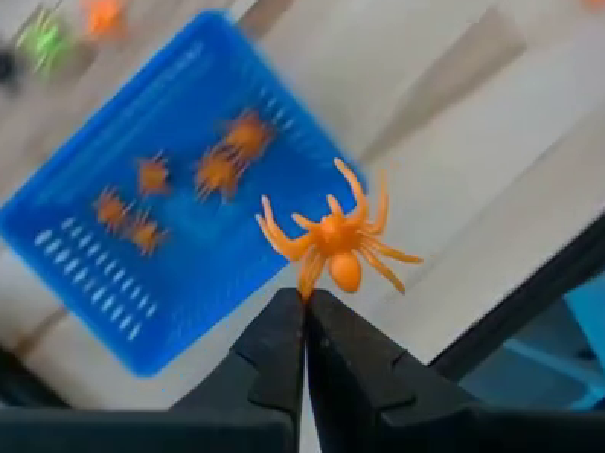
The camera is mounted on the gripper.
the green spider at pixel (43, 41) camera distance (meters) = 0.278
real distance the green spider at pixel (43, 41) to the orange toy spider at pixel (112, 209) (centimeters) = 10.2
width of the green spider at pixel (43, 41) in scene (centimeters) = 2.5
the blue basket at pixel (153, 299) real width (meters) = 0.153
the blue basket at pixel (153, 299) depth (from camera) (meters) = 0.296
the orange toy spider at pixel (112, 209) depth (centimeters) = 29.0
